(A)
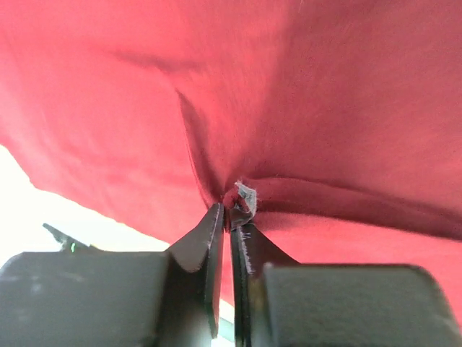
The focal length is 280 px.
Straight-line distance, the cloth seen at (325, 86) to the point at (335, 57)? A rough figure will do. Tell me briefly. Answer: Straight line: 14 mm.
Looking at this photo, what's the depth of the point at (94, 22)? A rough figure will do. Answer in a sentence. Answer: It's 172 mm away.
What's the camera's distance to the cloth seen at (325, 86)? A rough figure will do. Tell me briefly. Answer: Looks like 134 mm.
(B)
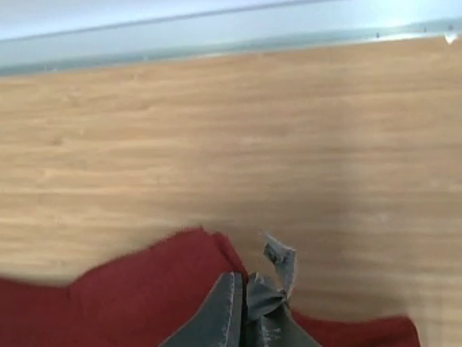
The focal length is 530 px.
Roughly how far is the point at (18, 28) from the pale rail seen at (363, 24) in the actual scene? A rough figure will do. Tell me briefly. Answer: Best guess: 247 mm.
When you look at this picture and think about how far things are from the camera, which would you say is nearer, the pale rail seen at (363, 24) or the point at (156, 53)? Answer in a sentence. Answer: The pale rail seen at (363, 24) is nearer the lens.
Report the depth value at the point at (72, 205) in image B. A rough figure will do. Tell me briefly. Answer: Somewhere near 365 mm.
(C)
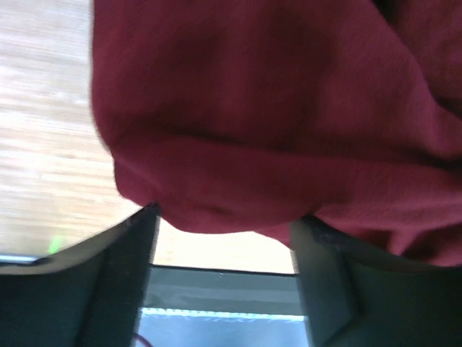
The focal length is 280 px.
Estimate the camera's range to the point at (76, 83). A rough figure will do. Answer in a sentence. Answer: The depth is 151 mm.
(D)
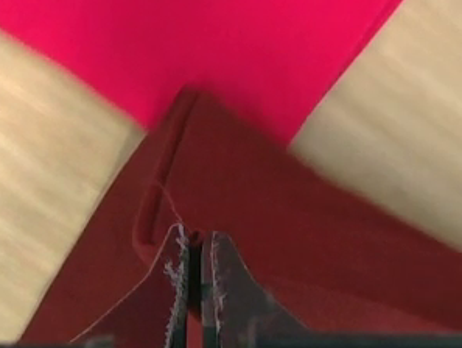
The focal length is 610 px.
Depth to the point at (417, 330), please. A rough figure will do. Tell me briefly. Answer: 281 mm.
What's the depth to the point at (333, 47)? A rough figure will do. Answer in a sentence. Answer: Its depth is about 260 mm.
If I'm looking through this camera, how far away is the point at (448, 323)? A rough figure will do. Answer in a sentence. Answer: It's 283 mm away.
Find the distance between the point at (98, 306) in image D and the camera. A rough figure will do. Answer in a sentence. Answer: It's about 273 mm away.
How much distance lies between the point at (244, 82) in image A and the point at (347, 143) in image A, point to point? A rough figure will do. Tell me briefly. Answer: Around 62 mm, point to point.
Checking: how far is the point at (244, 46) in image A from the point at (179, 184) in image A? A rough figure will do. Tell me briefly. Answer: Around 119 mm.
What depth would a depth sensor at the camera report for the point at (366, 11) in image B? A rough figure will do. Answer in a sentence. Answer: That's 313 mm.
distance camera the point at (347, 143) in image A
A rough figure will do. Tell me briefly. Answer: Close to 146 mm.
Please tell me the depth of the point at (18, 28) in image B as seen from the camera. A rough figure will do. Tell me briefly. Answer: Approximately 400 mm.
